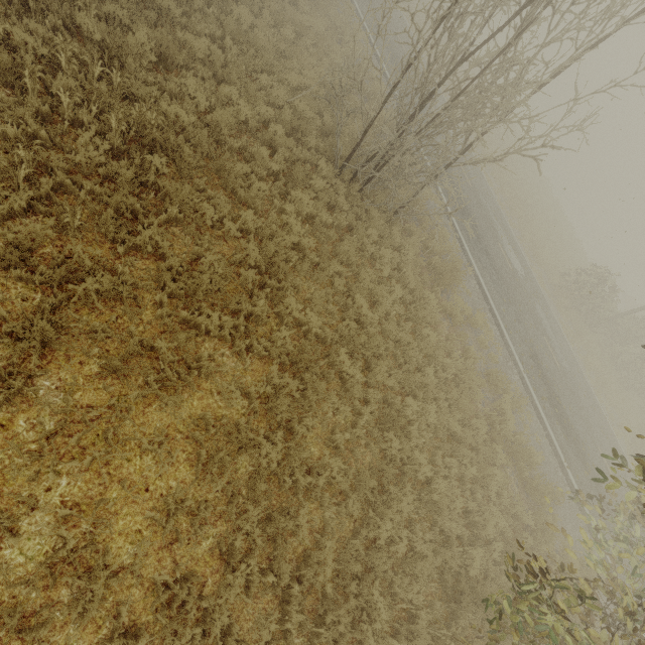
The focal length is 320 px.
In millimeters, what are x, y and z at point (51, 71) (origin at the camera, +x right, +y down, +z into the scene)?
(-4864, -4520, 5797)

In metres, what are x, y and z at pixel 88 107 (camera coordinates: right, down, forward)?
(-4.39, -4.03, 6.04)

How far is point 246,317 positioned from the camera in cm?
634

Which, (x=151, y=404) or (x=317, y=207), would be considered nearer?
(x=151, y=404)

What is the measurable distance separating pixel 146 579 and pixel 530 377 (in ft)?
43.7

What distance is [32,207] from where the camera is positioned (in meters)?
4.82

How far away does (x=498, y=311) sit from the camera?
1308 centimetres

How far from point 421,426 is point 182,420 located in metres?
5.47

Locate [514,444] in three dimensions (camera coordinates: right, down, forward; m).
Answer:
(5.66, 3.61, 9.51)

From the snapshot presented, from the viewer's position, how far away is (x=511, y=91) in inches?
282

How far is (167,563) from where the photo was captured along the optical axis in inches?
167

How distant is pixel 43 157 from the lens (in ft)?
16.4

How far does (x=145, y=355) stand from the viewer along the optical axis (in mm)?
4855

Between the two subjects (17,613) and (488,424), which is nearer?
(17,613)

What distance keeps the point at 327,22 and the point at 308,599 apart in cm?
1943

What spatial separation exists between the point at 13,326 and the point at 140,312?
4.79ft

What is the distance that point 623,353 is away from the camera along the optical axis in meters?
19.9

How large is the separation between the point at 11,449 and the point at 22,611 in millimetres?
1665

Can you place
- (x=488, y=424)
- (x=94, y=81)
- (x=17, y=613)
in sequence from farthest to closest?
(x=488, y=424)
(x=94, y=81)
(x=17, y=613)

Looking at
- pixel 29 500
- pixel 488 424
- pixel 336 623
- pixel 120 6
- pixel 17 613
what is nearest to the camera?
pixel 17 613

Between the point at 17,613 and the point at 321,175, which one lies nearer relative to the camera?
the point at 17,613

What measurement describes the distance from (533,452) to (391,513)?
668 centimetres

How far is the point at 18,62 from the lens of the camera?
5.31 meters
